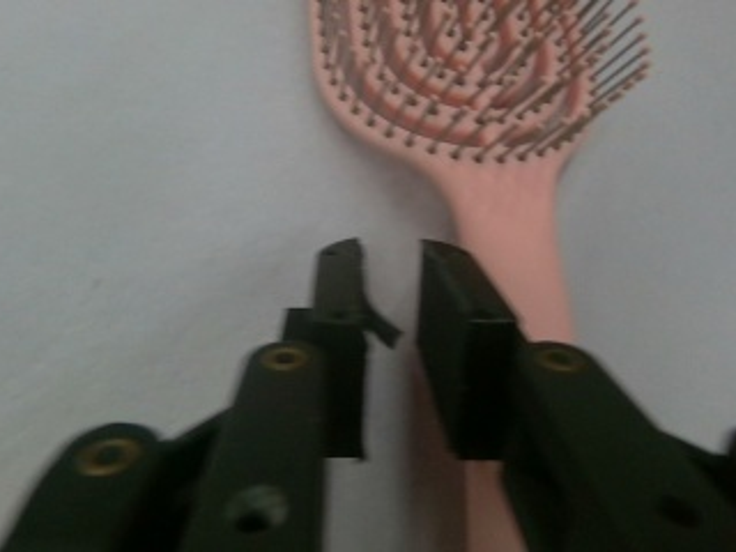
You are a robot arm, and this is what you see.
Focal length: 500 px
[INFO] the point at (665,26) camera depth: 0.148m
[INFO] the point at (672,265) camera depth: 0.138m
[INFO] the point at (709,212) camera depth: 0.141m
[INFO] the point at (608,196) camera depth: 0.138m
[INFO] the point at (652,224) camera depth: 0.138m
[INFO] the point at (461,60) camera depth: 0.097m
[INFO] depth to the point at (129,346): 0.108m
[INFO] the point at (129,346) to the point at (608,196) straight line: 0.127m
